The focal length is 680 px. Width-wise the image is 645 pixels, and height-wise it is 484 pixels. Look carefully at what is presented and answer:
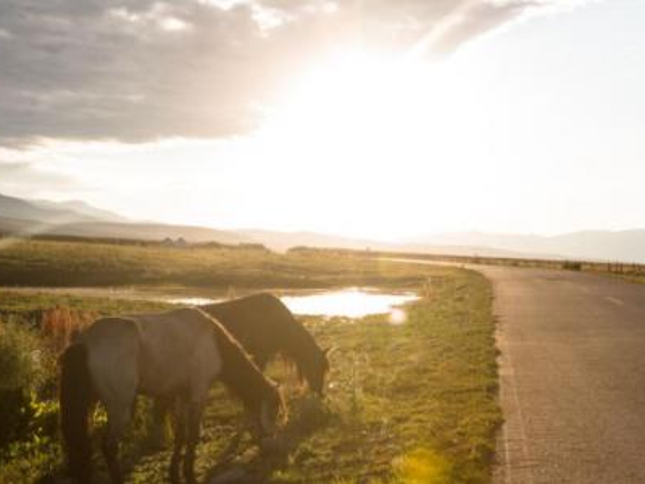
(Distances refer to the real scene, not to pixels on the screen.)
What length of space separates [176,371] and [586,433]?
6.17 meters

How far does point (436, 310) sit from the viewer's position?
3184 centimetres

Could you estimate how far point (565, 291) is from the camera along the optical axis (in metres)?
41.2

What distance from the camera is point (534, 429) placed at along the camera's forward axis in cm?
1069

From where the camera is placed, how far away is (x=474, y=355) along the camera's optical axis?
17837 millimetres

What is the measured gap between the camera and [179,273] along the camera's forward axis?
56.4 meters

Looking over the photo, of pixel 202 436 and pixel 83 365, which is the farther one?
pixel 202 436

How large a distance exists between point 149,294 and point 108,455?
37.0 meters

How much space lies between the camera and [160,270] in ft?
187

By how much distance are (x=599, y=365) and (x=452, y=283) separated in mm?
39011

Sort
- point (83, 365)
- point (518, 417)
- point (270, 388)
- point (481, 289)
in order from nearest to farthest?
point (83, 365) < point (270, 388) < point (518, 417) < point (481, 289)

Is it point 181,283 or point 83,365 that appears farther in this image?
point 181,283

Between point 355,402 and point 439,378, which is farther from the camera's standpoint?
point 439,378

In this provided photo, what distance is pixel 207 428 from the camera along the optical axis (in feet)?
40.1

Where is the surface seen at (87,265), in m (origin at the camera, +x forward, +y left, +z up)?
(54.97, 19.47, -1.95)

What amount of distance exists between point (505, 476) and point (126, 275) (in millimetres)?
49270

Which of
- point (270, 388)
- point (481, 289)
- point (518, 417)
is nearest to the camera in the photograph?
point (270, 388)

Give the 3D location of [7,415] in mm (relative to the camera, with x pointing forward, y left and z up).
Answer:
(11685, 5618, -3098)

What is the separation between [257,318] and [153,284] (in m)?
40.5

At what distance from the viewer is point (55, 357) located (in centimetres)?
1565

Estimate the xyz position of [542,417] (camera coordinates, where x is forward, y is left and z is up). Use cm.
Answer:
(1147, -359, -287)

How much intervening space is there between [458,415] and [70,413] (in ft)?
21.9

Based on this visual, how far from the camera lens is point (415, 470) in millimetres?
8837
